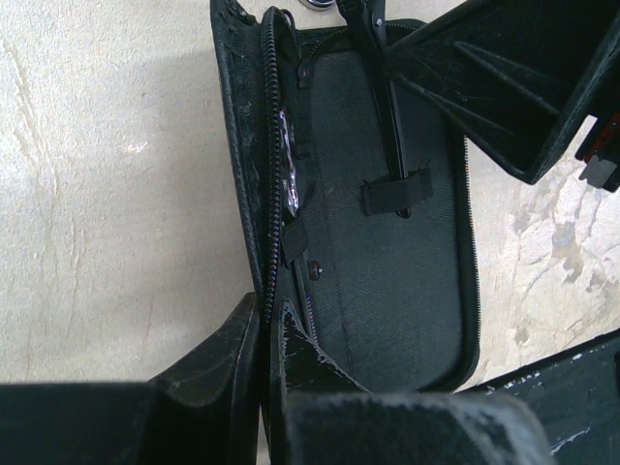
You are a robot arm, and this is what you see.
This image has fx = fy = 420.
What distance is pixel [396, 141] from the camera at? Reply in plain English.
Answer: I'd estimate 21.8 centimeters.
Figure out whether pixel [121, 20] or pixel [375, 170] is nearer the camera. Reply in plain English.
Answer: Should be pixel [121, 20].
is the elastic strap near [397, 194] further away than 40 centimeters from cam
Write 1 for yes and 0 for no.
Answer: 0
Report the depth value at pixel [140, 173]. Reply in plain English.
Answer: 17.8 centimeters or so.
